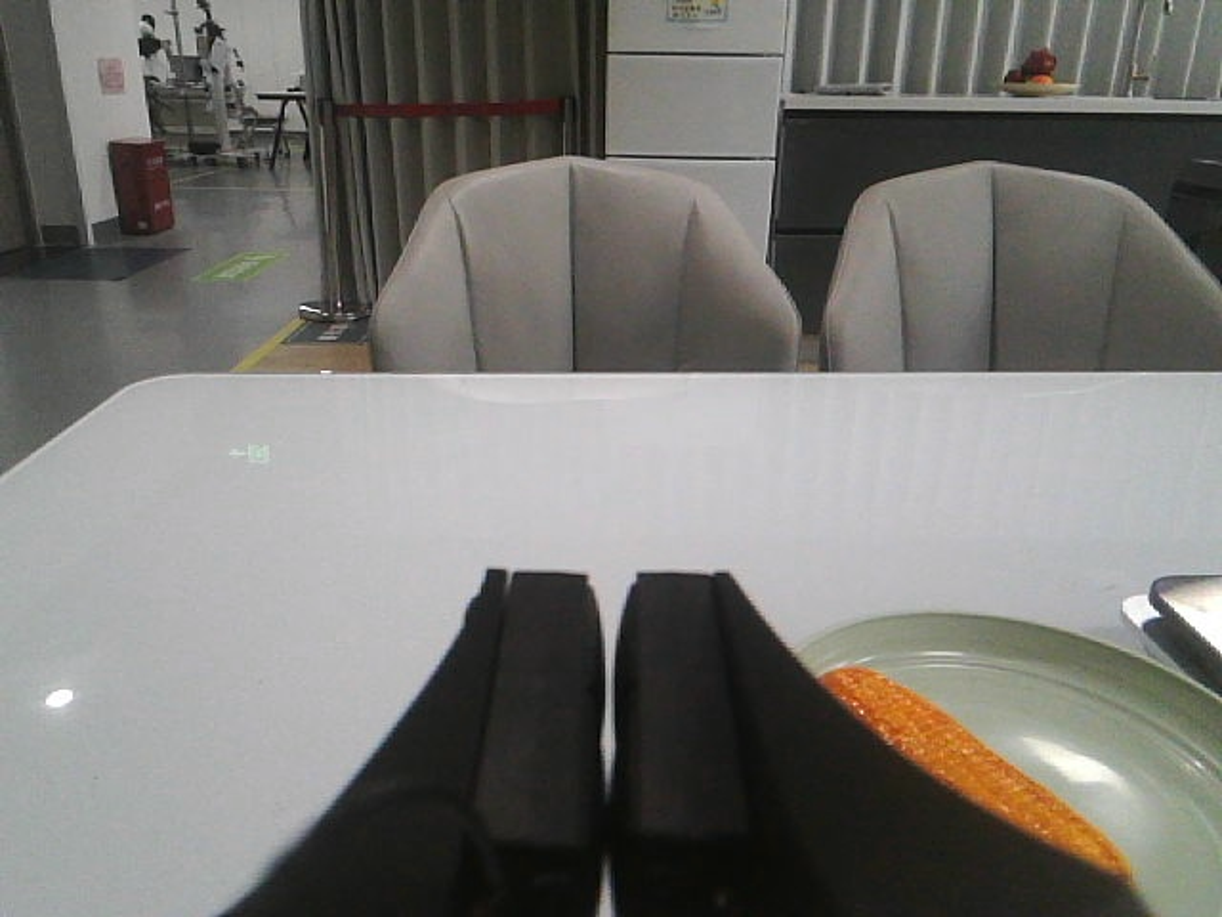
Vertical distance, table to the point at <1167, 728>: 18 mm.
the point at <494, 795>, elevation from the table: 212 mm.
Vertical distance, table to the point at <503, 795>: 212 mm.
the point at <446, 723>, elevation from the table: 213 mm.
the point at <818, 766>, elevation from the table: 216 mm.
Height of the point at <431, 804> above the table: 214 mm.
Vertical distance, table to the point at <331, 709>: 0 mm.
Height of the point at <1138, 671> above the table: 29 mm.
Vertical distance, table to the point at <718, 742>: 210 mm.
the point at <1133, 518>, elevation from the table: 0 mm.
